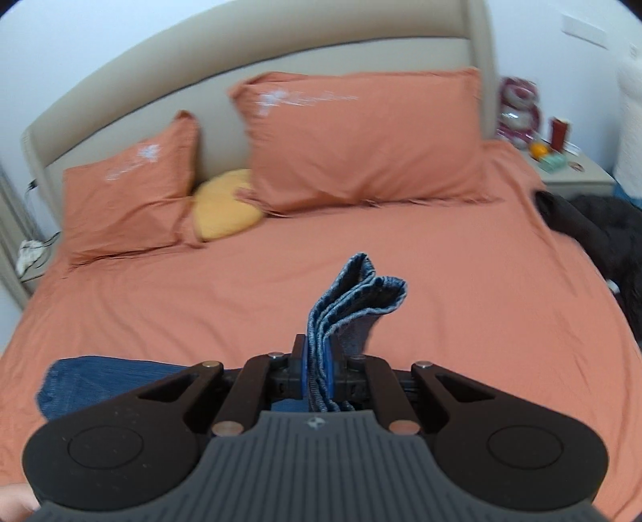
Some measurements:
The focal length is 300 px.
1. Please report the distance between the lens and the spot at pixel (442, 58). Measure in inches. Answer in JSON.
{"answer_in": 27.6}
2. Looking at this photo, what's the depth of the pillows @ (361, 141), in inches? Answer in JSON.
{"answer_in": 25.5}
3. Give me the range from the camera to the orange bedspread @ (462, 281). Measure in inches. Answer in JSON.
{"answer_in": 20.5}
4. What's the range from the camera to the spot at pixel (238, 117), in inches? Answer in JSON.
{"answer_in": 31.1}
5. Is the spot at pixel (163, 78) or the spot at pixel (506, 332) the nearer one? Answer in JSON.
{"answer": "spot at pixel (506, 332)"}
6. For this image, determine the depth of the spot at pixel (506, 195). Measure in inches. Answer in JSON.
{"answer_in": 26.3}
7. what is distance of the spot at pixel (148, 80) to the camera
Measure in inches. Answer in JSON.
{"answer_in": 27.8}
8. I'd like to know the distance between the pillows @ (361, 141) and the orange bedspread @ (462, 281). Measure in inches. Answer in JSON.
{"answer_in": 15.4}
